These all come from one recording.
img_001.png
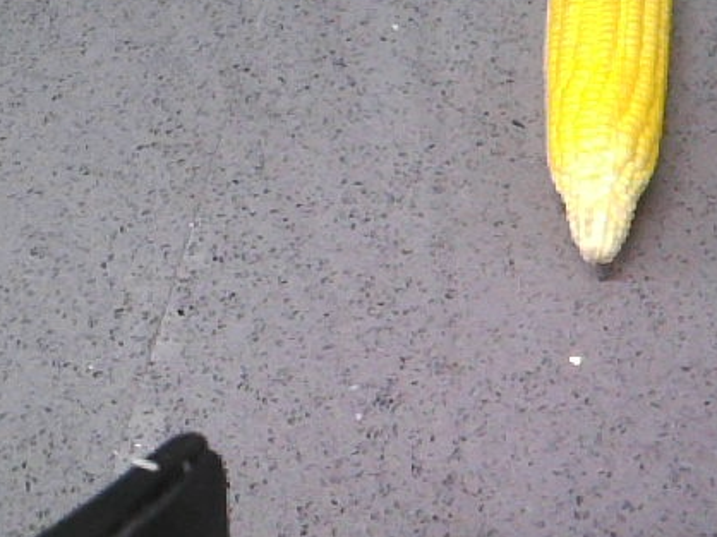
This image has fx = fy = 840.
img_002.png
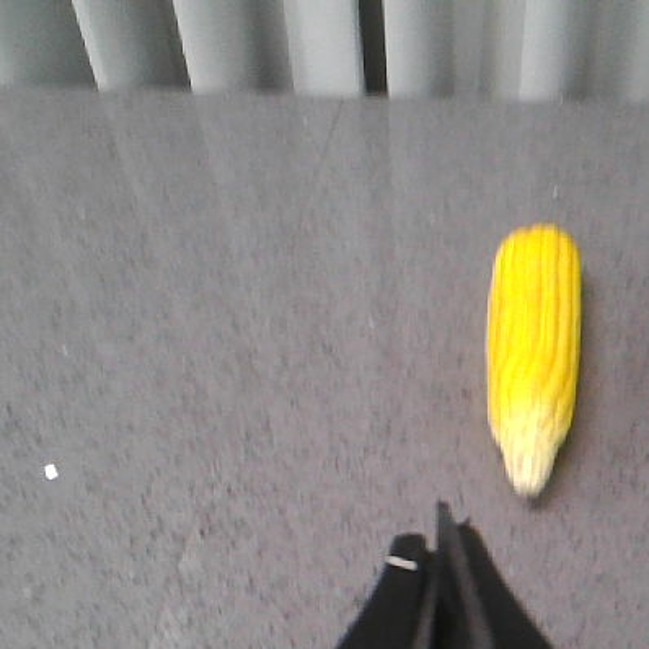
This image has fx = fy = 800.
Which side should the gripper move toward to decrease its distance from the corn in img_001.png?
Right.

